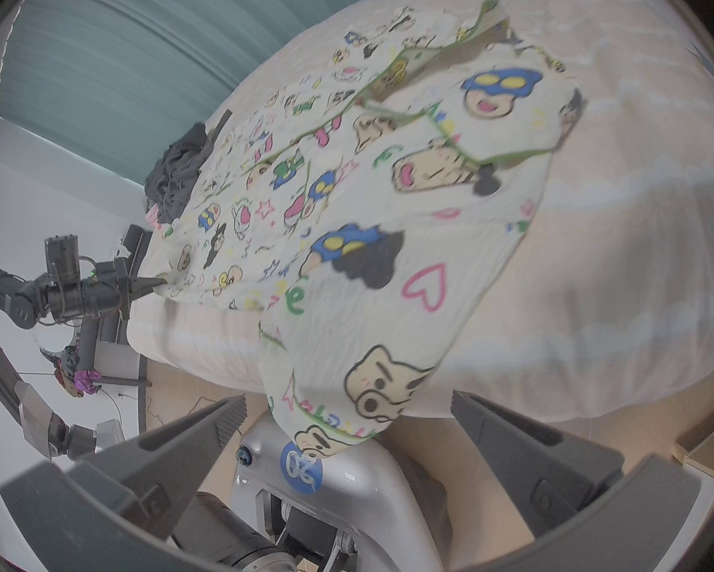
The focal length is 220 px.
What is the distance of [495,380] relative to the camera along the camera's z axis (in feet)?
0.313

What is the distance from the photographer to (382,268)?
110mm

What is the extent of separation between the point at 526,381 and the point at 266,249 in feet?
0.688

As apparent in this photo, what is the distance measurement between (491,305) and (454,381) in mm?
43

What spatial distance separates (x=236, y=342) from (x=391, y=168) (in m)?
0.200

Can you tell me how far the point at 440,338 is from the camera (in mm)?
105

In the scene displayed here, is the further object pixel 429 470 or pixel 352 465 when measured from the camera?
pixel 429 470

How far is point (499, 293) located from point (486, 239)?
0.089ft

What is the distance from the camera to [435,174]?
0.365 feet

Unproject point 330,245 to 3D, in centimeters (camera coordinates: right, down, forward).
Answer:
(-1.5, -2.3, 12.3)

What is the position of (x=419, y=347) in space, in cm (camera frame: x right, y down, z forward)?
(3.1, 3.0, 10.5)

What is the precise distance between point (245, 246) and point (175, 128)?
2110 millimetres

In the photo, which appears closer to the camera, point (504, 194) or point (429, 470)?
point (504, 194)

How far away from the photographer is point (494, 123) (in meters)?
0.092

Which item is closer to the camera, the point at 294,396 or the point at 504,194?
the point at 504,194

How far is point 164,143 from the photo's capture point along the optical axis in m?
1.297

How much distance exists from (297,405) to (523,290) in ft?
0.445

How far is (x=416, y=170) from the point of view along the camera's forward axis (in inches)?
4.63

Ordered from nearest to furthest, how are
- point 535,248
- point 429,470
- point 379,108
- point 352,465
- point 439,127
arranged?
point 535,248
point 439,127
point 379,108
point 352,465
point 429,470

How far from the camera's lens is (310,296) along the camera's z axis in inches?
4.62

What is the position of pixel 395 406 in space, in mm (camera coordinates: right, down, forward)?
(21, 62, 105)

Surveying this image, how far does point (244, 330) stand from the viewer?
0.614ft

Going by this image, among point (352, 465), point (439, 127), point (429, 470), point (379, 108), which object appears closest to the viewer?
point (439, 127)
